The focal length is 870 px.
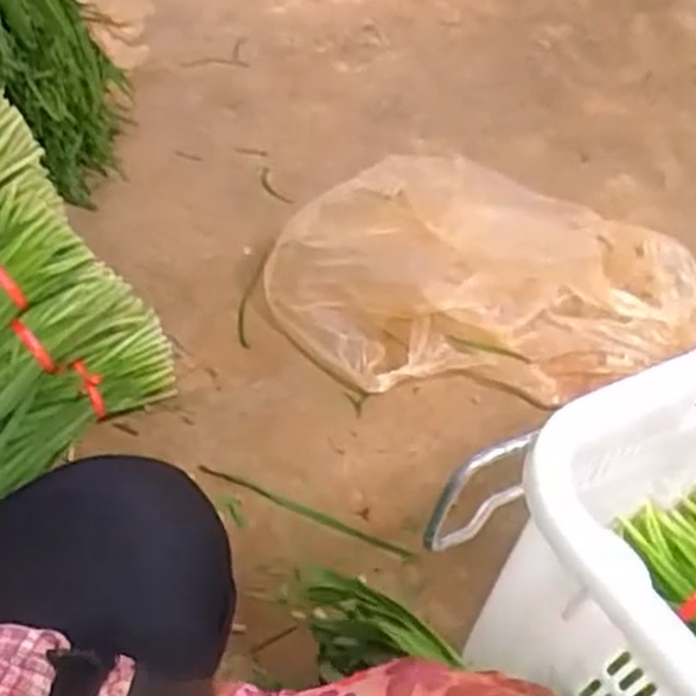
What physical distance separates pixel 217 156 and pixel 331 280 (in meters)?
0.37

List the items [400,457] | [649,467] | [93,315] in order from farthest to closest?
[400,457] → [93,315] → [649,467]

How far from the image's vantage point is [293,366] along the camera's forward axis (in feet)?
3.47

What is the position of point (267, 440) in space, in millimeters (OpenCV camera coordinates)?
(-95, 108, 996)

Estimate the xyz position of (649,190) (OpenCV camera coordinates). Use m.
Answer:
(0.446, -0.232, 1.447)

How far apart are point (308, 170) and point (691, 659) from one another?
3.291ft

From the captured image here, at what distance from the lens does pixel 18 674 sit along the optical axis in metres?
0.32

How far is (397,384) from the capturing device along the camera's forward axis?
3.499 ft

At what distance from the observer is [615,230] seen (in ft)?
4.03

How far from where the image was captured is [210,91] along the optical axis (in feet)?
4.72

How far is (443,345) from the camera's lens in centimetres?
111.0

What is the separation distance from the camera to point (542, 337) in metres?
1.11

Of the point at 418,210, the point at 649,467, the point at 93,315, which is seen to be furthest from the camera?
the point at 418,210

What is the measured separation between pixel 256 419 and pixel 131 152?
20.22 inches

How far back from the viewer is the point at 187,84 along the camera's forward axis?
147.6 cm

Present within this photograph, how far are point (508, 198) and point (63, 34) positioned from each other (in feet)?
2.04

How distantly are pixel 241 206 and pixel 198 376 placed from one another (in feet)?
1.11

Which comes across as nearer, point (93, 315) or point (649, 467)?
point (649, 467)

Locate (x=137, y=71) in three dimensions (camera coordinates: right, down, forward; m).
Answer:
(-0.359, -0.458, 1.474)

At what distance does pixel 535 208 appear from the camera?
125.5 cm

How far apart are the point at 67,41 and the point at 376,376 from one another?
57.6 cm

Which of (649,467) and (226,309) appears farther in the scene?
(226,309)

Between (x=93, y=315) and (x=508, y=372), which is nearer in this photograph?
(x=93, y=315)
